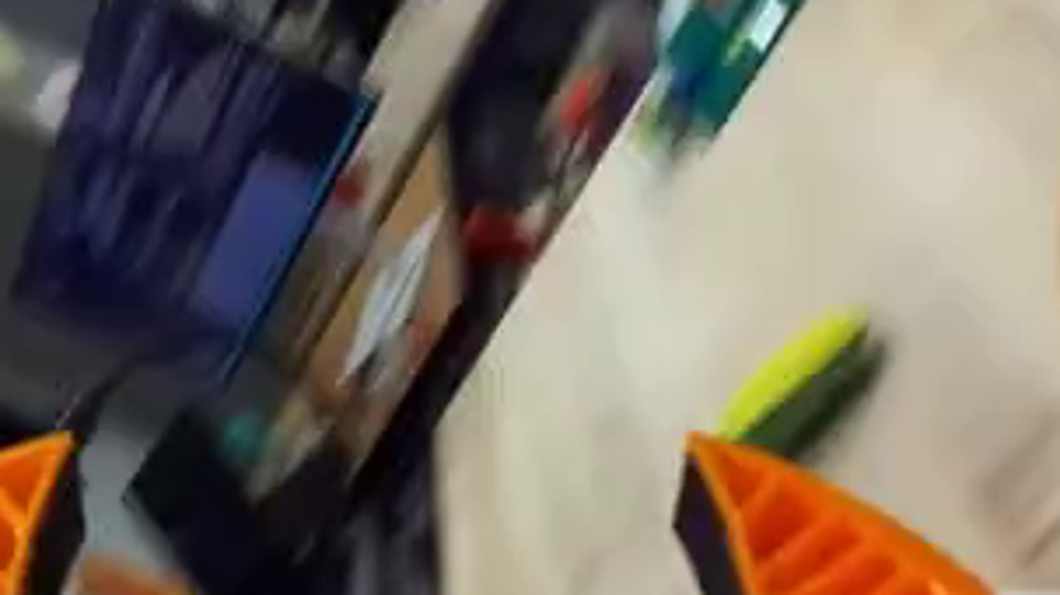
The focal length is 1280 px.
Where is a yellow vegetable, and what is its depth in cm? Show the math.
Position in the image: (795, 372)
Endpoints: (773, 359), (840, 419)
Apparent span = sqrt((840 - 773)^2 + (419 - 359)^2) = 90 px
True span: about 3.8 cm
Depth = focal length * true span / apparent span = 1280 * 3.8 / 90 = 54.0 cm
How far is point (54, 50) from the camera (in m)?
3.039
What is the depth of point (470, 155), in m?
1.617
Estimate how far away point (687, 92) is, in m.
0.769
